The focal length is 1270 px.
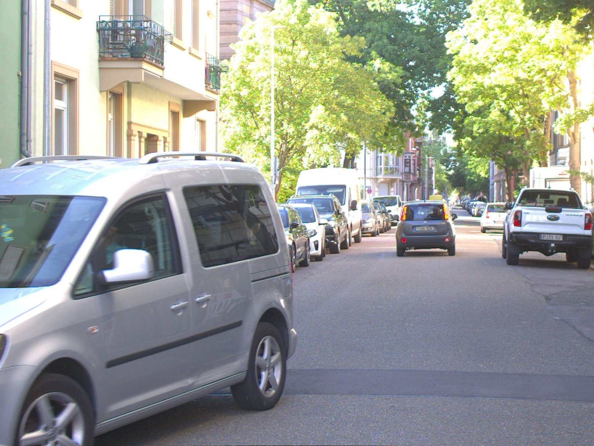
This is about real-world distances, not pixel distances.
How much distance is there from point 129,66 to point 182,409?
21074 mm

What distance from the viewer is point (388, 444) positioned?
26.4 ft

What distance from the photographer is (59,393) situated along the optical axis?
21.6ft

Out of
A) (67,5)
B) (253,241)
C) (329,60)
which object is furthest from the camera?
(329,60)

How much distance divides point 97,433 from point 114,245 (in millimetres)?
1584

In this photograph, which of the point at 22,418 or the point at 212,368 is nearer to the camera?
the point at 22,418

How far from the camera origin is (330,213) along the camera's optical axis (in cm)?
3497

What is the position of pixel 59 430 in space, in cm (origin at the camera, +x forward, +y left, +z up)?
(665, 124, -108)

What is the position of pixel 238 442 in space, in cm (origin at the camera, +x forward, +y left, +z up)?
(812, 37, -139)

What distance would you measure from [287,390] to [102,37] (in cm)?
1961

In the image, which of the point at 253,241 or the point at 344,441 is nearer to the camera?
the point at 344,441

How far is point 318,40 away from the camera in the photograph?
5893 cm

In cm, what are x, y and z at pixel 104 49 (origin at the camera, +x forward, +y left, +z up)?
(2781, 422, 376)

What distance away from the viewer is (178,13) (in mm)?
30342

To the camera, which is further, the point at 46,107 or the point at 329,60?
the point at 329,60

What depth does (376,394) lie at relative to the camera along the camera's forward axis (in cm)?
1002

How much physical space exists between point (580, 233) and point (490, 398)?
19610 mm

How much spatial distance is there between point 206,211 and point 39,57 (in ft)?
51.3

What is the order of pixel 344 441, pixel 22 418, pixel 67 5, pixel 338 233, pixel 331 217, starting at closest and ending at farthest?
pixel 22 418 < pixel 344 441 < pixel 67 5 < pixel 331 217 < pixel 338 233

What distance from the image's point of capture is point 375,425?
863 cm

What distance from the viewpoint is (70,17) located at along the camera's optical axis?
2538 centimetres

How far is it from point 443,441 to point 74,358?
2661 millimetres

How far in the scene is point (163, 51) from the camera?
29654mm
